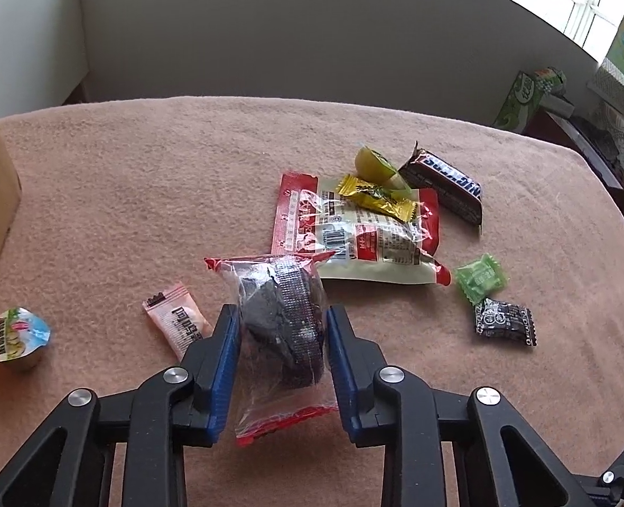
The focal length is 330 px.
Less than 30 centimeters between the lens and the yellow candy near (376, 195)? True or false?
true
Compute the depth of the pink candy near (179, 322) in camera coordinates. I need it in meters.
Roughly 0.129 meters.
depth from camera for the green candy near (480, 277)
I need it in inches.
Somewhere near 7.0 inches.
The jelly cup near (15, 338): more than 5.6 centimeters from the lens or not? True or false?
true
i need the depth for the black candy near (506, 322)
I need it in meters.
The camera is 0.158 meters from the black candy near (506, 322).
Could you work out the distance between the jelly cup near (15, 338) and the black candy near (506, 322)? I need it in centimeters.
About 24.4 centimeters, straight-line.
